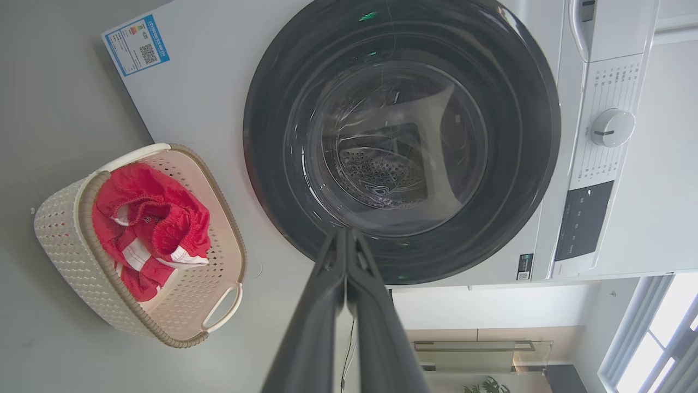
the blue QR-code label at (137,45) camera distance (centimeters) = 37.3
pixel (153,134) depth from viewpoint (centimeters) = 43.5
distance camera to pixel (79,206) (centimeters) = 25.8
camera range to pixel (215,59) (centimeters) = 37.7
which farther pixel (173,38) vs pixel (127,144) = pixel (127,144)
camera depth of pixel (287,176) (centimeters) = 44.1
